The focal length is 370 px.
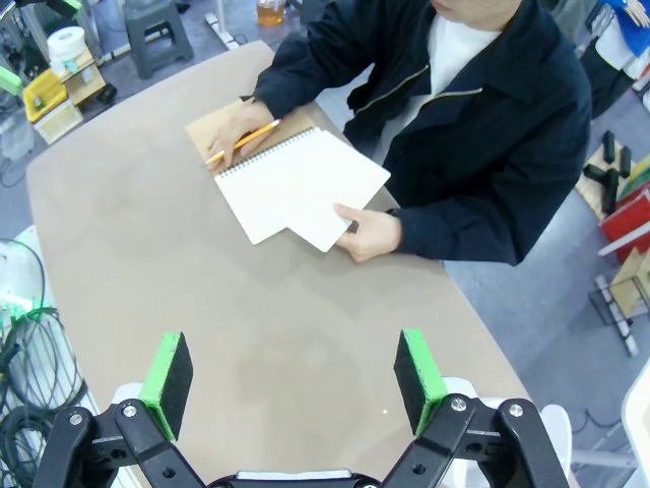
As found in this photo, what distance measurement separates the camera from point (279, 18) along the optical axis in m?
1.895

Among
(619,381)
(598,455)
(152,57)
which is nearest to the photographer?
(598,455)

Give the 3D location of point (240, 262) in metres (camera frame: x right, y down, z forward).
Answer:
(-0.132, 0.015, 0.561)

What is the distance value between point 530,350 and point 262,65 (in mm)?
1550

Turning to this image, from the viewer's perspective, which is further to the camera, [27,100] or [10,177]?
[10,177]

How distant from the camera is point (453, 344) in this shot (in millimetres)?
544

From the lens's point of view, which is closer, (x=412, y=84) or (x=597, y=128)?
(x=412, y=84)

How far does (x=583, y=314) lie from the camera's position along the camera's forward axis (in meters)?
1.536

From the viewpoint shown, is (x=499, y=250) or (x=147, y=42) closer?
(x=499, y=250)

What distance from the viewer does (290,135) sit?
64.2 centimetres

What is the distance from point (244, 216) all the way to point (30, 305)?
0.526 meters

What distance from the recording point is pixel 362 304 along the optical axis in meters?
0.555

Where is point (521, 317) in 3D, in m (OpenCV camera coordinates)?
(0.893, 0.295, 1.510)

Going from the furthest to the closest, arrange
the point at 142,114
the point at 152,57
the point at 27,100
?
the point at 152,57 > the point at 27,100 > the point at 142,114

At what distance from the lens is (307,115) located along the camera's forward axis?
0.660m

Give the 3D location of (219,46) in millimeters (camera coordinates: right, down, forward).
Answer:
(-616, -1203, 1863)

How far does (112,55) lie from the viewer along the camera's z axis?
6.023 ft

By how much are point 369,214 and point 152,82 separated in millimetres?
1841

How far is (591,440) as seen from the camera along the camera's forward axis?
132.5 cm

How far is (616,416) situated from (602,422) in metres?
0.125

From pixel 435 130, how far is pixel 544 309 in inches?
54.76

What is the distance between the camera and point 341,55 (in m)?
0.624

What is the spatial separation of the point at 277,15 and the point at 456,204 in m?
1.921
